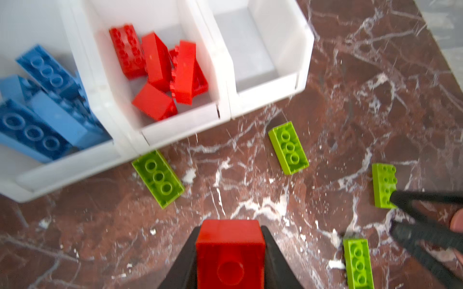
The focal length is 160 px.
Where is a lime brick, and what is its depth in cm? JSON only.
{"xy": [161, 181], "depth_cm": 19.9}
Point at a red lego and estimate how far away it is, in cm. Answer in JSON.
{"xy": [230, 242], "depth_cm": 7.3}
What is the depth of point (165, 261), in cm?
20.4
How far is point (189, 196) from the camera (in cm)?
22.0
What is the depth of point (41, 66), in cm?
19.7
